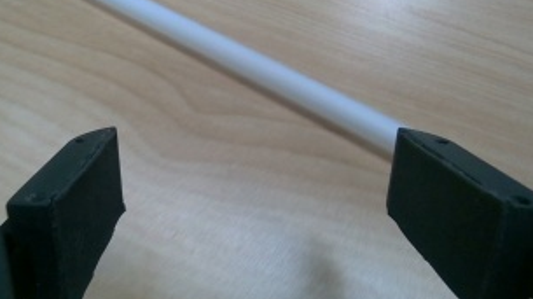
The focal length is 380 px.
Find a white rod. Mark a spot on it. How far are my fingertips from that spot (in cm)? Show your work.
Where the fingertips would meet: pixel (251, 151), depth ≈ 11.2 cm
White rod: pixel (219, 51), depth ≈ 17.7 cm
Ahead = object depth − fingertip depth = 17.7 − 11.2 = 6.5 cm
Right of the fingertips ≈ -1.0 cm
Down from the fingertips ≈ -4.2 cm
Total distance = √(ahead² + right² + down²) = √(6.5² + (-1.0)² + (-4.2)²) = 7.8 cm
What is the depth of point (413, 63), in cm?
17.9
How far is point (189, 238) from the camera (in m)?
0.131
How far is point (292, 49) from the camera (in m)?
0.182
